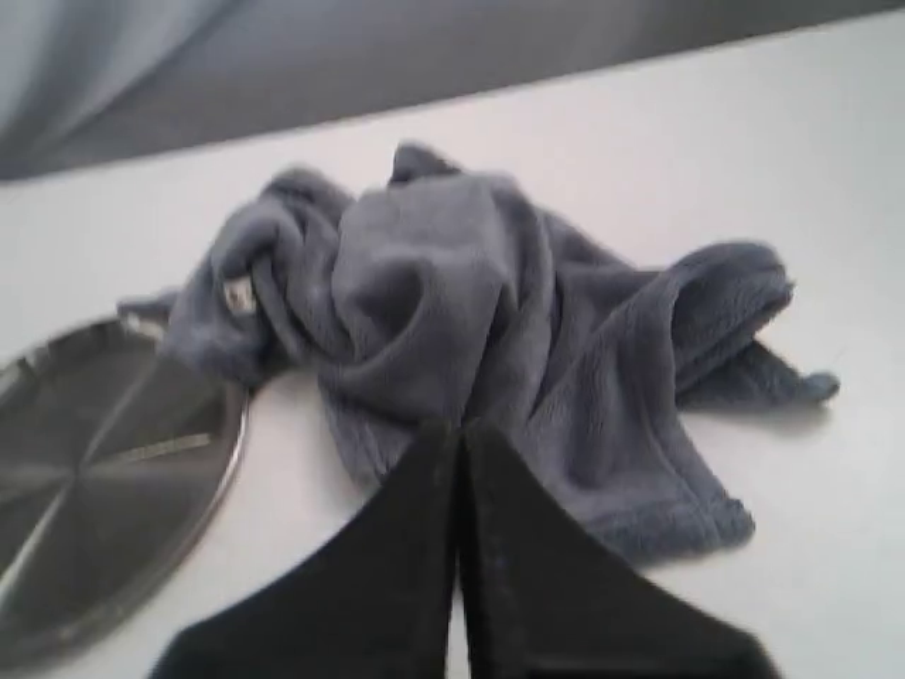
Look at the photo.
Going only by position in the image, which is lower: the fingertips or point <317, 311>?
In the image, the fingertips appear lower than point <317, 311>.

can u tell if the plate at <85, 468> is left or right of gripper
Left, no doubt.

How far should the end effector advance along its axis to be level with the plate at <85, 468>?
Close to 30.0 cm.

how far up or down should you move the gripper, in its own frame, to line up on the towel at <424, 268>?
Shift 3.4 cm down.

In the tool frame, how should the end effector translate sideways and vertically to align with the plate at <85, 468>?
Go 23.9 cm left and 18.5 cm down.

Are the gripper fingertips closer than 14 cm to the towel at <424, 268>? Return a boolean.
false

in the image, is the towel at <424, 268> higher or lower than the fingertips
The towel at <424, 268> is higher in the image.

